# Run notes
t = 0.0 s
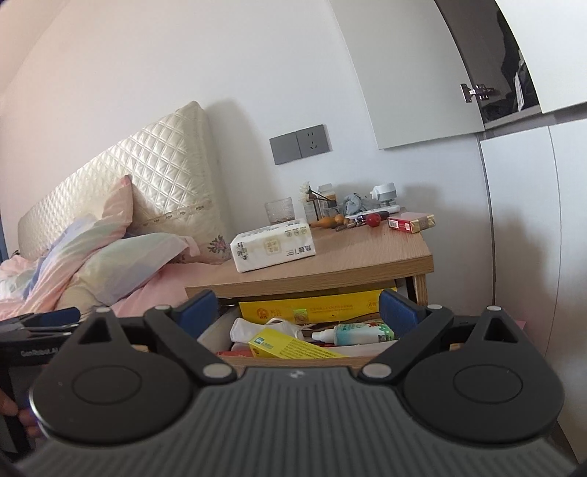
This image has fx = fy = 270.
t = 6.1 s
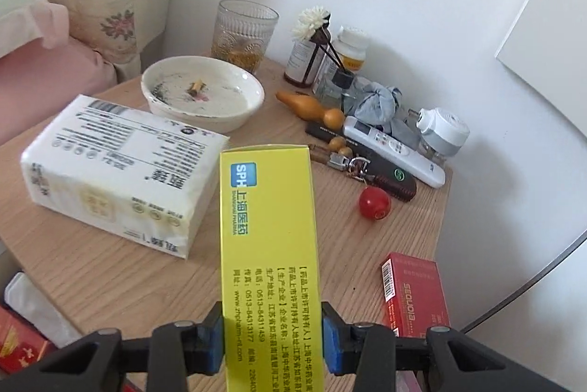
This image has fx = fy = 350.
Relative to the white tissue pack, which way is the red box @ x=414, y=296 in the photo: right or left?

right

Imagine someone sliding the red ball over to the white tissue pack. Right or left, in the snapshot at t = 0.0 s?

left

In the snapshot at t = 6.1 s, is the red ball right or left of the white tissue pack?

right

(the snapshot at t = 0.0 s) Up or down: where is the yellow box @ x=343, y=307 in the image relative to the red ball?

down

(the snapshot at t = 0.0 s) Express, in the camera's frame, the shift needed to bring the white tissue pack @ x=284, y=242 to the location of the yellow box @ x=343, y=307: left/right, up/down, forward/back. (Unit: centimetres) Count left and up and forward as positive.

[-9.7, -10.6, -1.6]

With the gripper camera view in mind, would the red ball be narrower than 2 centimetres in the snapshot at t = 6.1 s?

no

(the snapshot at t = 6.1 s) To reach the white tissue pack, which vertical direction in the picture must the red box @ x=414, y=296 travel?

up

